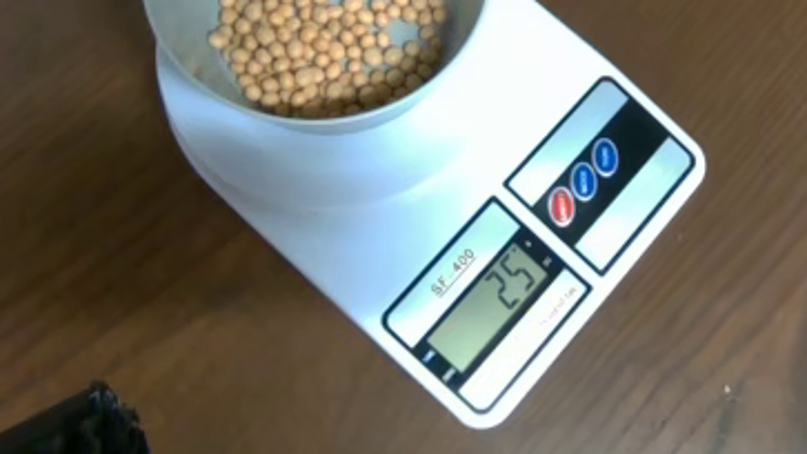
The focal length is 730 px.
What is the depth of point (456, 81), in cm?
28.6
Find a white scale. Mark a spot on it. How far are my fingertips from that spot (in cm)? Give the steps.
Where the fingertips would meet: pixel (473, 435), depth ≈ 9.5 cm
White scale: pixel (467, 216), depth ≈ 29.1 cm
Forward = object depth - fingertip depth = 29.1 - 9.5 = 19.6 cm
Right of the fingertips ≈ -0.4 cm
Down from the fingertips ≈ -1.9 cm
Distance = √(forward² + right² + down²) = √(19.6² + (-0.4)² + (-1.9)²) = 19.7 cm
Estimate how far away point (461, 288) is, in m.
0.285
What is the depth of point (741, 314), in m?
0.310
